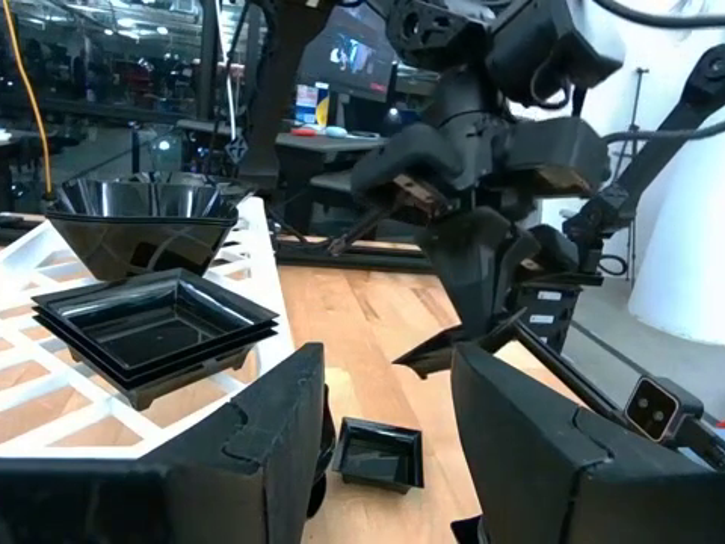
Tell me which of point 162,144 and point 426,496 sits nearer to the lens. Point 426,496.
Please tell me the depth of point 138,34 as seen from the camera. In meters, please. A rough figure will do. 3.3 meters.
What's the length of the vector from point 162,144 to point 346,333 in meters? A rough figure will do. 3.4 meters.
